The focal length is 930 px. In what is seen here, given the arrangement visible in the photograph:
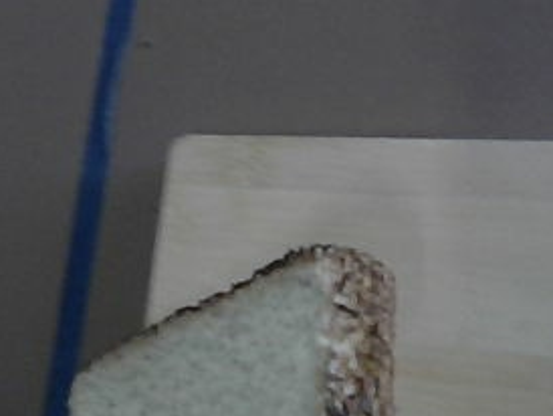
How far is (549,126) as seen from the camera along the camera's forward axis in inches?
9.94

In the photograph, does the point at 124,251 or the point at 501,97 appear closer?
the point at 501,97

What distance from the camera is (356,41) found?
27.9 centimetres

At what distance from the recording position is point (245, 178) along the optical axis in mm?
269

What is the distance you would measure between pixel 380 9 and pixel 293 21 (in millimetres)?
27

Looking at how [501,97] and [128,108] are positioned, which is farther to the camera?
[128,108]

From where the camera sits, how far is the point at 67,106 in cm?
31.0

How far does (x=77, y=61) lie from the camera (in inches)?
12.35

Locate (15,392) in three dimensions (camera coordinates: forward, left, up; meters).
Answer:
(0.291, 0.083, -0.059)

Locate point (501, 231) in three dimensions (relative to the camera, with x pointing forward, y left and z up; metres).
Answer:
(0.240, -0.057, -0.006)

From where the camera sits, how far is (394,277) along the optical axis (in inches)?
9.66

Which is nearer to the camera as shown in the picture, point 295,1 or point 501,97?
point 501,97

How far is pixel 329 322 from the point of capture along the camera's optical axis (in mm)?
153

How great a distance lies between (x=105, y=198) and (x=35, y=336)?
0.162 ft

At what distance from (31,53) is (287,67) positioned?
3.75 inches

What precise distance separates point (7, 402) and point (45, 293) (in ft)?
0.12

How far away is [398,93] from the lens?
27.0 centimetres

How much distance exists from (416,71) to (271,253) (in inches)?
2.63

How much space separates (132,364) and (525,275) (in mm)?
112

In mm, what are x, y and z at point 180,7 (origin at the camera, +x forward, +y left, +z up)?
(304, 31, 64)

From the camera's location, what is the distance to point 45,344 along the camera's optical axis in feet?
0.96
